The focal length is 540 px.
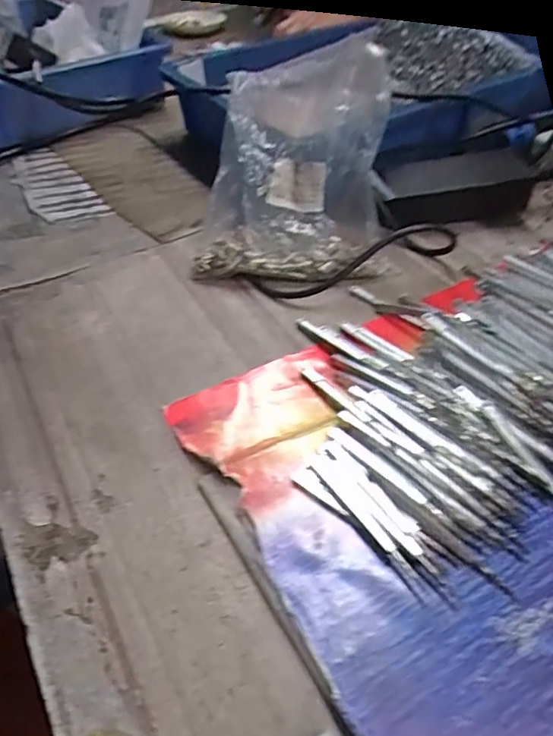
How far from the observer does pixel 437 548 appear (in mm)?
280

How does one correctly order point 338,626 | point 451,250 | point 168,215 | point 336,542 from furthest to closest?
point 168,215 > point 451,250 > point 336,542 > point 338,626

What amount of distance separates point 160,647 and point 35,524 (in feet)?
0.33

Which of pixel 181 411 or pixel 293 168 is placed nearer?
pixel 181 411

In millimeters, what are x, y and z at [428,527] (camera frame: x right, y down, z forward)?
(80, 85, 287)

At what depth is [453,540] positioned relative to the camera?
0.933ft

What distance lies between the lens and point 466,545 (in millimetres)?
282

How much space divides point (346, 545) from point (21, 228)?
16.62 inches

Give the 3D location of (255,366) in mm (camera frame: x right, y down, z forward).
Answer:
(-15, -1, 383)

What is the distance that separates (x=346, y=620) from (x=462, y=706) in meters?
0.06

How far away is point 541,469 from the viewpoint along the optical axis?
1.019 feet

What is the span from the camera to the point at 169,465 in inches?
12.73

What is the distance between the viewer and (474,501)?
0.979 ft

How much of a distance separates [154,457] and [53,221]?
31.6 cm

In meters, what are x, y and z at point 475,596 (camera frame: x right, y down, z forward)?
(0.098, 0.112, 0.266)

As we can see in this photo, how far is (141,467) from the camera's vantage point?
0.32 meters

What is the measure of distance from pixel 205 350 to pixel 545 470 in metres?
0.23

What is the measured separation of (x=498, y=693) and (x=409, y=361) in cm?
19.2

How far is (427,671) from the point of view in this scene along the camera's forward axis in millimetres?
242

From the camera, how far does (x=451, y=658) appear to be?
0.25m

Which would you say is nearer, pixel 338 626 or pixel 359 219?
pixel 338 626

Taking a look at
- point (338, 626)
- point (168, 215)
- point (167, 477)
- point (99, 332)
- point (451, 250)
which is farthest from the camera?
point (168, 215)
